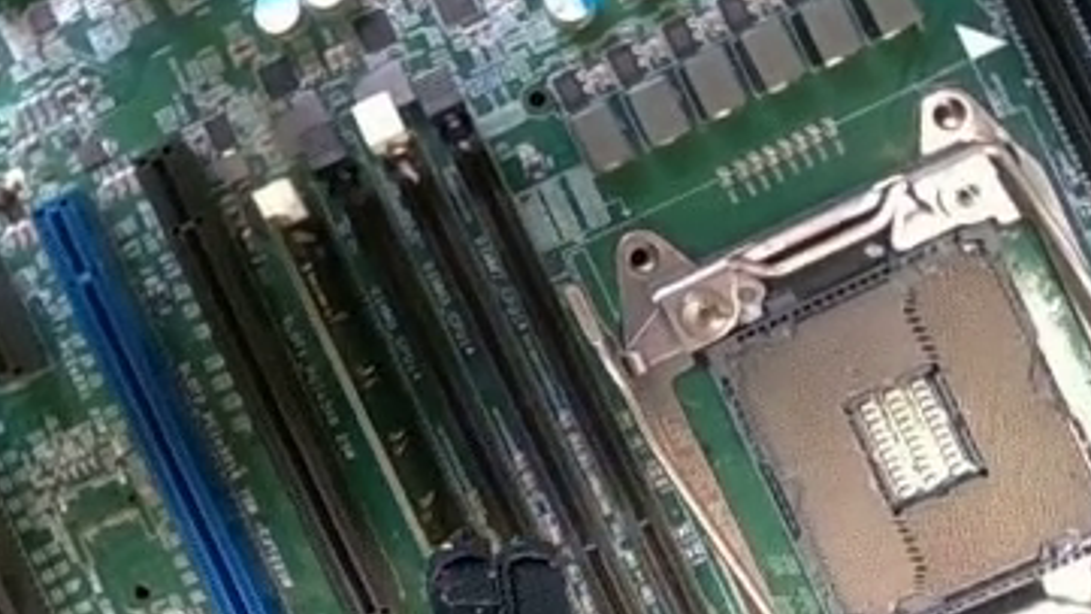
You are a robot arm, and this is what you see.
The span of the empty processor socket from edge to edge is 5 cm.
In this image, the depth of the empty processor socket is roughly 20 cm.
